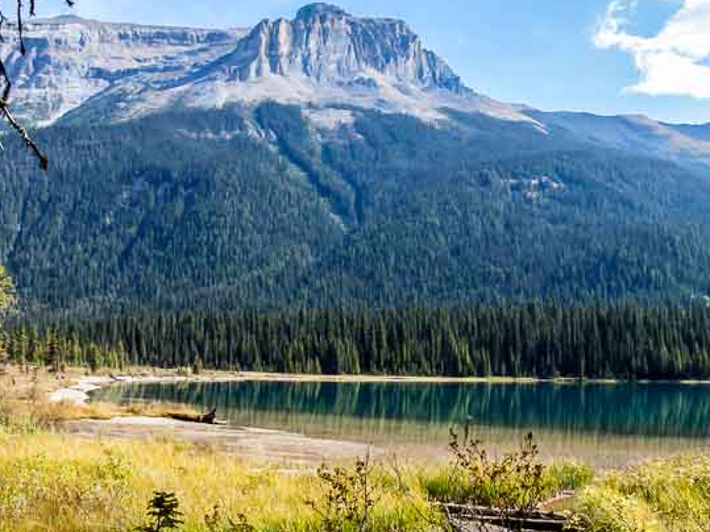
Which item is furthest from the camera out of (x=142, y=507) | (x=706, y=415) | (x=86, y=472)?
(x=706, y=415)

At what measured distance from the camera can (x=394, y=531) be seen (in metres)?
11.2

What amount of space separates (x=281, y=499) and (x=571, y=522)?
4899mm

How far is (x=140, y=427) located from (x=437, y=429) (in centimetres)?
1952

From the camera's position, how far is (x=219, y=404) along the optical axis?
67282 mm

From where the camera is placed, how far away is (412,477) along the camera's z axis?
53.7 feet

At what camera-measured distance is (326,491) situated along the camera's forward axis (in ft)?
43.5

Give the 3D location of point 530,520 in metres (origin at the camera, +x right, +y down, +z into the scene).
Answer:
(3.11, 4.51, 12.62)

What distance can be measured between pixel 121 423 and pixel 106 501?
25977 millimetres

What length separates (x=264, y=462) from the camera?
21.5 metres

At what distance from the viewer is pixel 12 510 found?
37.3ft

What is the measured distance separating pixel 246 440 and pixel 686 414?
45.2 meters

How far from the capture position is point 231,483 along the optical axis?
1424 centimetres

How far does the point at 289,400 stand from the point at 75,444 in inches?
2181

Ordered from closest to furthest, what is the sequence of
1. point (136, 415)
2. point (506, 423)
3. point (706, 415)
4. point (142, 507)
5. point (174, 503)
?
point (174, 503) → point (142, 507) → point (136, 415) → point (506, 423) → point (706, 415)

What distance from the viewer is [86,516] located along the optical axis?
37.2ft

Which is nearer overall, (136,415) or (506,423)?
(136,415)

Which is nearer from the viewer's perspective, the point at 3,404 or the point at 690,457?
the point at 690,457

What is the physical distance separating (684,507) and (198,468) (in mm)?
10069

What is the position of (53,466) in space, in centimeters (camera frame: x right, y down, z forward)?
(-600, 401, 1469)

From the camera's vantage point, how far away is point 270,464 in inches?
798

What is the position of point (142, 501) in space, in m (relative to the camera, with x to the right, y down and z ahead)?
(-3.59, 4.00, 12.45)

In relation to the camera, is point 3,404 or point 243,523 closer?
point 243,523
